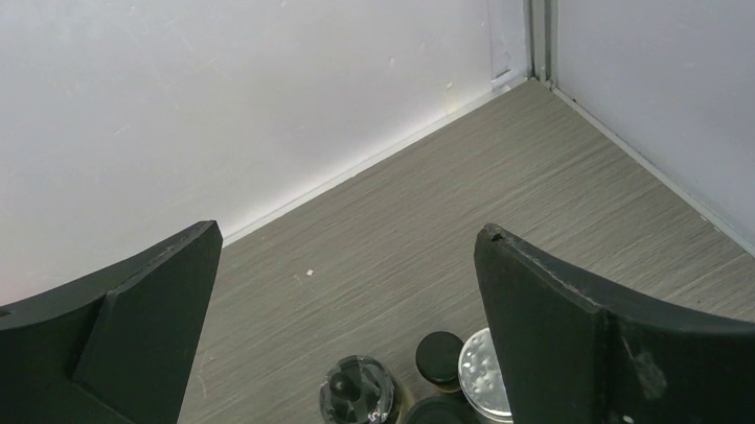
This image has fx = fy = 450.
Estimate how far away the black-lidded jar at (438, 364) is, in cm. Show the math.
Physical size ~ 4.4 cm
Endpoints: (438, 390), (439, 331)
Apparent size = sqrt((439 - 438)**2 + (390 - 331)**2) = 59 px
Depth = focal length * physical size / apparent size = 450 * 4.4 / 59 = 33.6 cm
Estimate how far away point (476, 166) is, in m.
0.57
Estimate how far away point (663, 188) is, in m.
0.48
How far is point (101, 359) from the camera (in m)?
0.08
